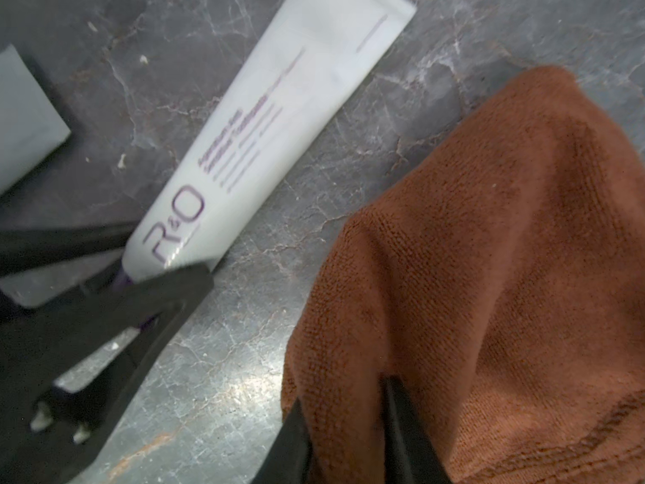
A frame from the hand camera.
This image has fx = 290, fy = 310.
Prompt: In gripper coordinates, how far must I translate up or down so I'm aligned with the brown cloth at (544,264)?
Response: Move the gripper 33 mm up.

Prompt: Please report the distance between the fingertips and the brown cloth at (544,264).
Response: My estimate: 90 mm.

